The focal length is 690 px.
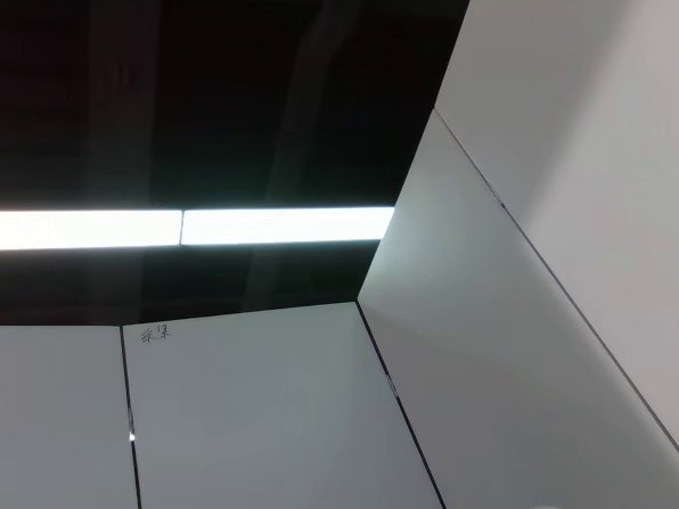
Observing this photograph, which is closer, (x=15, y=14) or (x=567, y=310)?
(x=567, y=310)

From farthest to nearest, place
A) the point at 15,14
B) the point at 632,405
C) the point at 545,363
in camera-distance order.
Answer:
the point at 15,14, the point at 545,363, the point at 632,405

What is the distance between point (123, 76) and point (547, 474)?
7.409 ft

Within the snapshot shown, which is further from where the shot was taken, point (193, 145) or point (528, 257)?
point (193, 145)

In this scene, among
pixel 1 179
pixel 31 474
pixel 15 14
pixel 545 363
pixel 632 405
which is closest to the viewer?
pixel 632 405

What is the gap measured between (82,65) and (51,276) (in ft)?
3.44

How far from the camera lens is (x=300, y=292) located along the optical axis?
3525 millimetres

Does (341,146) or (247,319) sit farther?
(341,146)

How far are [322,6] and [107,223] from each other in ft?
3.86

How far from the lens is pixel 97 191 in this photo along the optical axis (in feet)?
9.71

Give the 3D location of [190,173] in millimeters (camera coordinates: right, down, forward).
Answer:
(-640, -349, 2998)

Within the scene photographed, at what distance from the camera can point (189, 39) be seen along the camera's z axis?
251.6cm

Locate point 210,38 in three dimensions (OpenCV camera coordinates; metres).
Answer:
(-0.468, -0.786, 2.533)

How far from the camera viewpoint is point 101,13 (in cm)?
236.5

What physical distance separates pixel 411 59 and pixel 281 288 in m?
1.31

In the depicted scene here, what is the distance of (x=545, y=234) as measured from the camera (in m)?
0.76

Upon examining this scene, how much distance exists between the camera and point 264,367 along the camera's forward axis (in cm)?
107.6

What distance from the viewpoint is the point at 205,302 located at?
3.45 m

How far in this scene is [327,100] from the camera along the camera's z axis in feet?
9.44

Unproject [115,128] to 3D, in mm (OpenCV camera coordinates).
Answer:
(-872, -493, 2730)

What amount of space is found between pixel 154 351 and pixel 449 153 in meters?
0.53

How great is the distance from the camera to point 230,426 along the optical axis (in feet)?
3.25

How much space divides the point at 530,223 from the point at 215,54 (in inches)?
80.79
